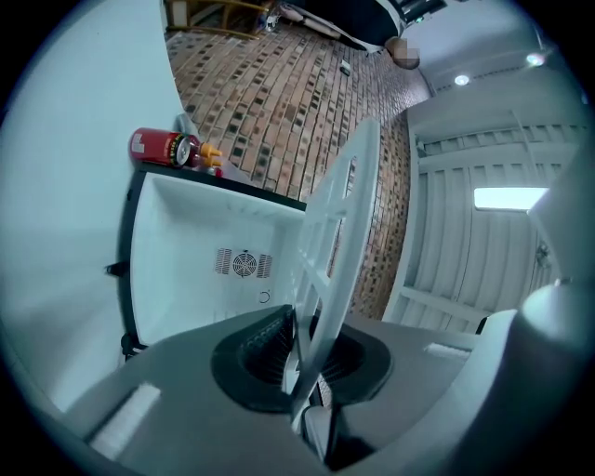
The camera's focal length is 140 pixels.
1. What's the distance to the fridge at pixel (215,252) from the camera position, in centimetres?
About 42.2 centimetres.
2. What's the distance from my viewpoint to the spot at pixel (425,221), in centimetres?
It's 134.9 centimetres away.
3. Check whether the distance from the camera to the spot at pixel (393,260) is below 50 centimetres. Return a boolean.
false
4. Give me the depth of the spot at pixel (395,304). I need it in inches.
Its depth is about 50.8 inches.
